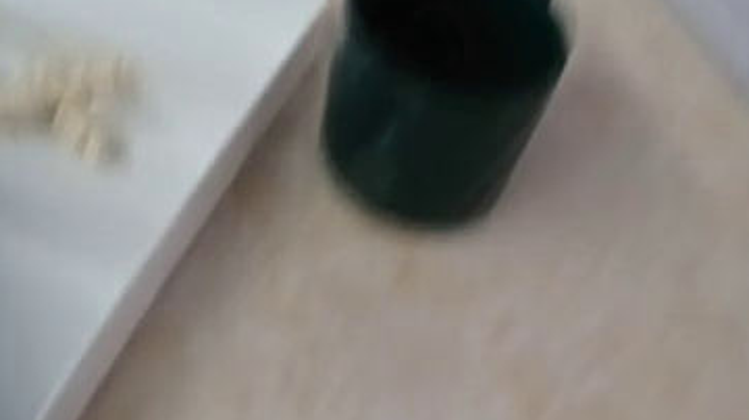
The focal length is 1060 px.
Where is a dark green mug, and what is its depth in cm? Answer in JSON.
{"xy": [450, 59], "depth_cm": 45.3}
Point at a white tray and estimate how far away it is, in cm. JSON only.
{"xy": [19, 260], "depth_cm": 38.9}
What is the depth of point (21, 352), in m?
0.370
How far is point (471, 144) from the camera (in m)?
0.396
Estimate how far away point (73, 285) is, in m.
0.389
